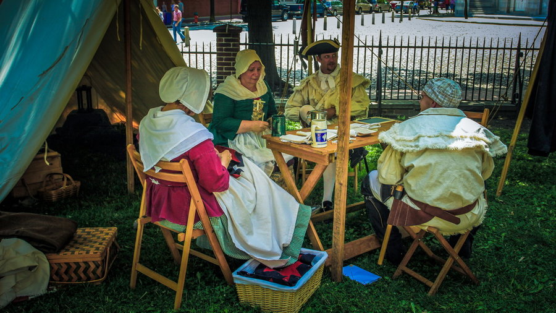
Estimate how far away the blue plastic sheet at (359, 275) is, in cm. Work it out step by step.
Edges: (343, 267), (375, 281)
True size ~ 23.7 cm
Size in the image = sqrt((375 - 343)**2 + (281 - 267)**2) = 35 px
Focal length ~ 460 px
Depth = focal length * true size / size in the image = 460 * 23.7 / 35 = 311.5 cm
